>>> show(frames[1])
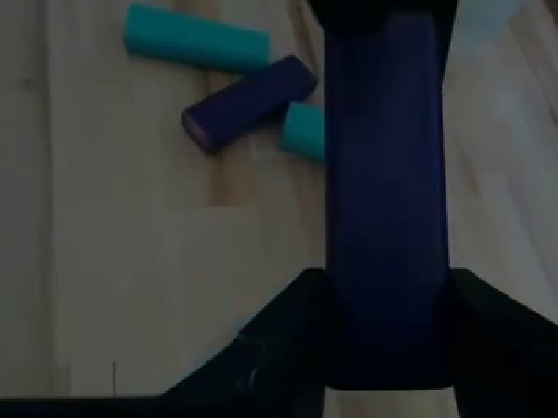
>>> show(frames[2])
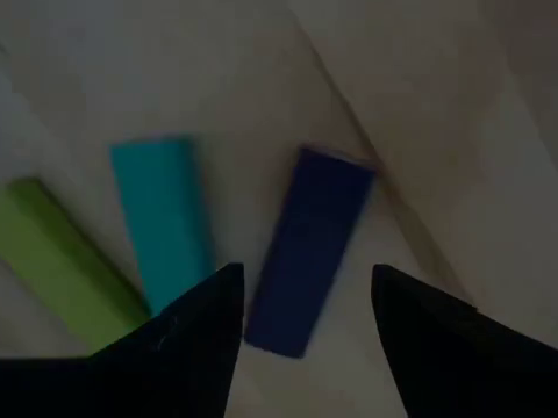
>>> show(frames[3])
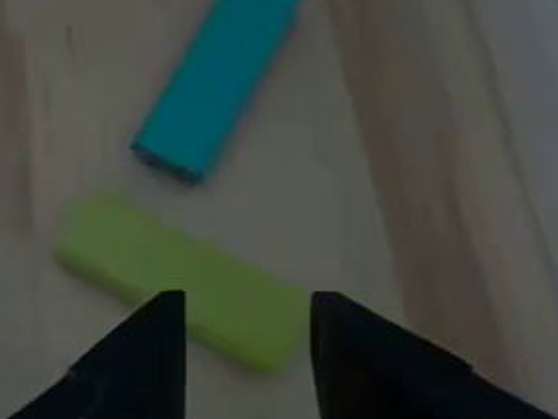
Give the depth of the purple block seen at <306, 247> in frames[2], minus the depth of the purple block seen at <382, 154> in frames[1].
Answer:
23 mm.
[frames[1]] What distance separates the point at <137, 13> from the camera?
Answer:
Around 278 mm.
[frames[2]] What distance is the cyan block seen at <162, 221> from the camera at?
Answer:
Around 126 mm.
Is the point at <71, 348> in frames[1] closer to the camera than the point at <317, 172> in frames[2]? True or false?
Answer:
False.
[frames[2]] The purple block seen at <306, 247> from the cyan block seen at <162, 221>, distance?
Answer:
Around 49 mm.
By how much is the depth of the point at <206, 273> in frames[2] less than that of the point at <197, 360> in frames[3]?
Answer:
57 mm.
